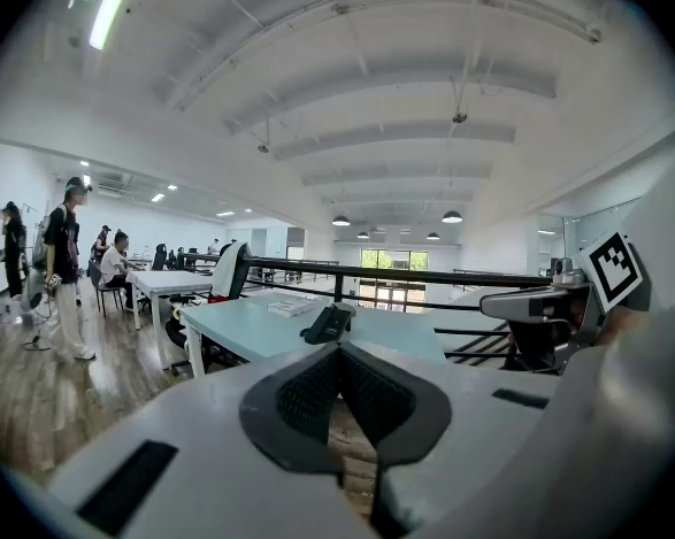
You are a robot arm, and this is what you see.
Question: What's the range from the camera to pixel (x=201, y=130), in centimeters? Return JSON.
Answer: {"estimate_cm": 218.0}

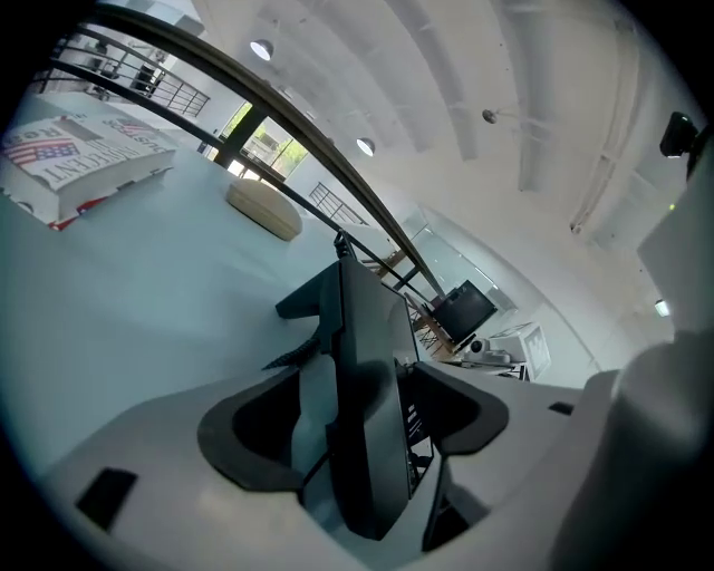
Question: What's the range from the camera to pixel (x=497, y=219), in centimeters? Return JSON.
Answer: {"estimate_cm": 257.3}

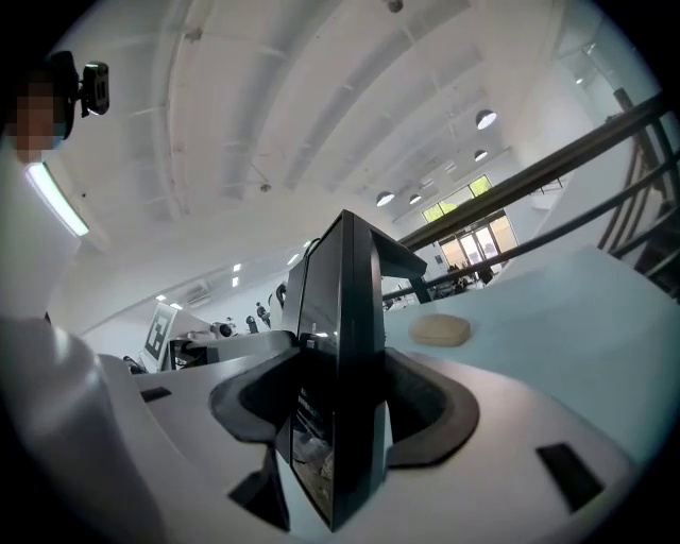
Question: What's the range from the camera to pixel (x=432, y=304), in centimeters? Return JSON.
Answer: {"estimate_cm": 54.9}

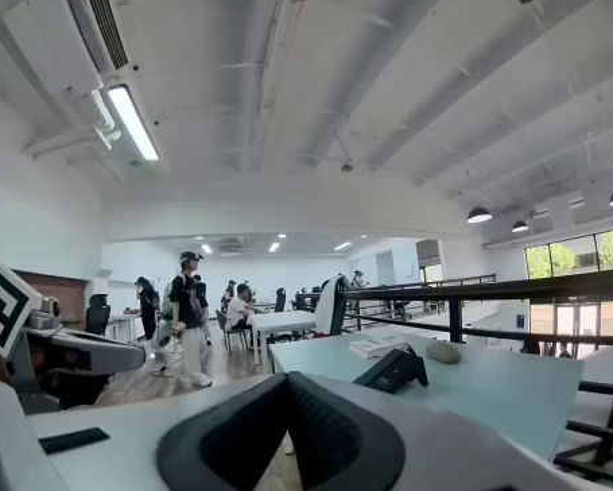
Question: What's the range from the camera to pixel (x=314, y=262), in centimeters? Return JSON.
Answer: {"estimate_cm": 555.6}

